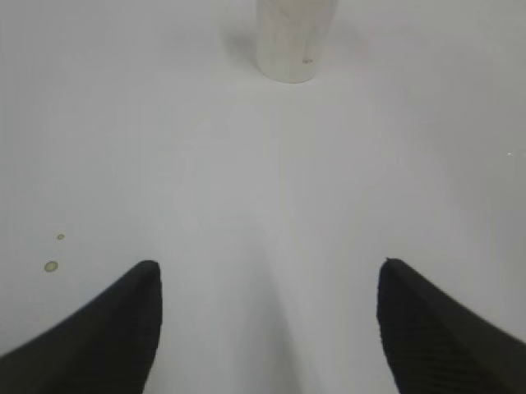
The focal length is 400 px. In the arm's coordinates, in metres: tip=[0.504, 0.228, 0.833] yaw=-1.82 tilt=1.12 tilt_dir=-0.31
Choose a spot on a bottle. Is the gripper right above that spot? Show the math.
Bottle: pixel (292, 26)
Spot straight below the gripper: (244, 379)
Gap right in the picture: about 0.020 m
Gap up in the picture: about 0.228 m
Picture right, in the arm's axes = (cos(yaw), sin(yaw)) = (cos(-1.82), sin(-1.82)) = (-0.247, -0.969)
Picture up, in the arm's axes = (-sin(yaw), cos(yaw)) = (0.969, -0.247)
Move = gap right * picture right + gap up * picture up = 0.020 * (-0.247, -0.969) + 0.228 * (0.969, -0.247) = (0.216, -0.076) m
Target = tip + move = (0.504, 0.228) + (0.216, -0.076) = (0.720, 0.152) m
Length of the move = sqrt(0.216^2 + (-0.076)^2) = 0.229 m
Lined up (within 0.02 m)? 0.229 >= 0.02, so no
